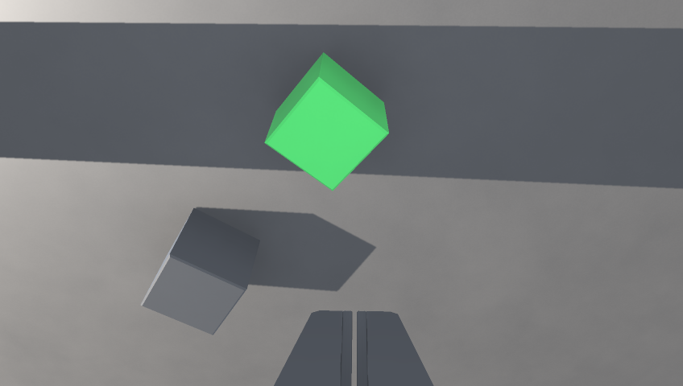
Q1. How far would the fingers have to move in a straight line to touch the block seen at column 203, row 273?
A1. 5.7 inches.

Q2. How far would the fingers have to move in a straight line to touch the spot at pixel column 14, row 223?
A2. 10.0 inches.

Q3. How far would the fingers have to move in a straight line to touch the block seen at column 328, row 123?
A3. 4.0 inches.

